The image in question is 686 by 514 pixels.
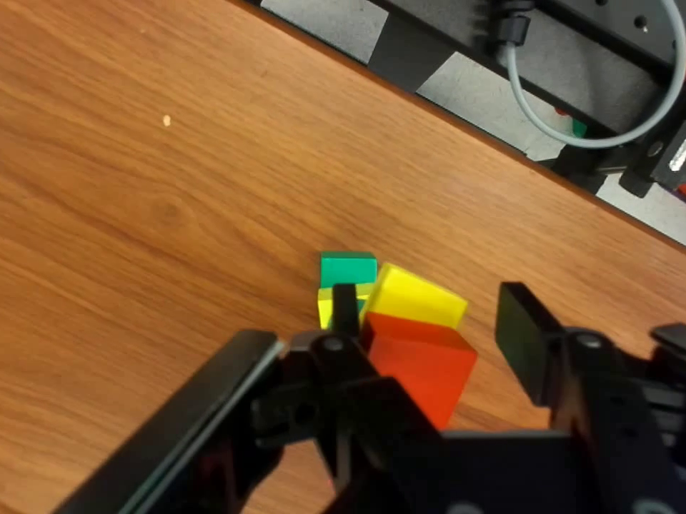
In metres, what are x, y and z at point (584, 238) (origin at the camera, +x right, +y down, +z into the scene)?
(0.141, -0.011, 0.304)

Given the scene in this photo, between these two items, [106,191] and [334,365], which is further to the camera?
[106,191]

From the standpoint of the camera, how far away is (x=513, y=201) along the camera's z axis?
300 millimetres

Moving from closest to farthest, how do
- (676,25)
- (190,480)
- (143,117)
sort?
(190,480), (676,25), (143,117)

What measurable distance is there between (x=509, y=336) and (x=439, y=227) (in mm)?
144

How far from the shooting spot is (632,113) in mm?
304

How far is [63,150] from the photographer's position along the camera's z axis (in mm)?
295

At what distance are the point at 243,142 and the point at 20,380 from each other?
19.4cm

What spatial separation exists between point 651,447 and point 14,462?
35.3 centimetres

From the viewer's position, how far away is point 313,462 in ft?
1.051

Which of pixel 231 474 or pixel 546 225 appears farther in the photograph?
pixel 546 225

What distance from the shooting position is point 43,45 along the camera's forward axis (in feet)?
0.939

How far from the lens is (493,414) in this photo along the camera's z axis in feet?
1.035

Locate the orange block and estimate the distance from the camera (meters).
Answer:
[422,364], 0.149 meters

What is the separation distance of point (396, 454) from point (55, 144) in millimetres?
287

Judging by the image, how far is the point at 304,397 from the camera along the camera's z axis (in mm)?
116

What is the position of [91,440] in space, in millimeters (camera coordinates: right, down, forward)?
(-151, 111, 316)

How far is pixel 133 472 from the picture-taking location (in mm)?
84
